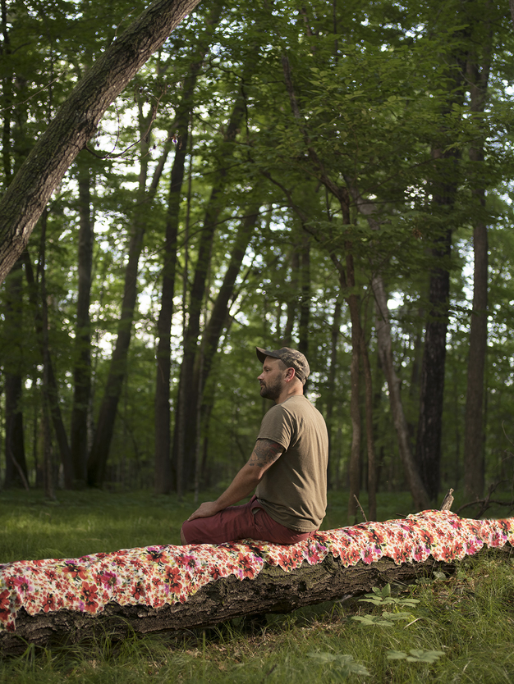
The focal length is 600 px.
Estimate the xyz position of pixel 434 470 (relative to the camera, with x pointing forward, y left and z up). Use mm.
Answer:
(11481, -3403, -2460)

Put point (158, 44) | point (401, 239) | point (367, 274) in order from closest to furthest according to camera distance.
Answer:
point (158, 44)
point (401, 239)
point (367, 274)

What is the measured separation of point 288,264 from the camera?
18342mm

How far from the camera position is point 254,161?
7717 millimetres

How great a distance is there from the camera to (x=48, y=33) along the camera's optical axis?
9.39 meters

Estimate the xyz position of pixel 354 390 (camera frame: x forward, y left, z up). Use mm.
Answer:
(7780, -1262, -634)

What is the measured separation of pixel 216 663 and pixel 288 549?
2.94 ft

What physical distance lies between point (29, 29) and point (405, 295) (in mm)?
14096

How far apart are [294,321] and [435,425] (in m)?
7.05

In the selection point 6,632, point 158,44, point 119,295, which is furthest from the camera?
point 119,295

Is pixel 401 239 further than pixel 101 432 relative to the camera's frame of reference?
No

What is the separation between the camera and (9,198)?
165 inches

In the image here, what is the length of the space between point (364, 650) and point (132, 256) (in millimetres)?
12636

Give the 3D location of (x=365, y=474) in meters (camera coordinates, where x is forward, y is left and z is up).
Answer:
(26.53, -4.82, -5.87)

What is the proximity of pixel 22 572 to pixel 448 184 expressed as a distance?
6693 millimetres

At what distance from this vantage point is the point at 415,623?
12.0 feet

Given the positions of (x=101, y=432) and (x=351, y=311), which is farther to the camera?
(x=101, y=432)

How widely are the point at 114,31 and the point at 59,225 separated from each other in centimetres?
449

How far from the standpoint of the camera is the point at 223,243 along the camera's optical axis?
1505 cm

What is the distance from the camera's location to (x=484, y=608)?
3.86 metres

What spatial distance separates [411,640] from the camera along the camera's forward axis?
3366 mm

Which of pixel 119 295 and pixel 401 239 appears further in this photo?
pixel 119 295

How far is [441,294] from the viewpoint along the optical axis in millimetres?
11409
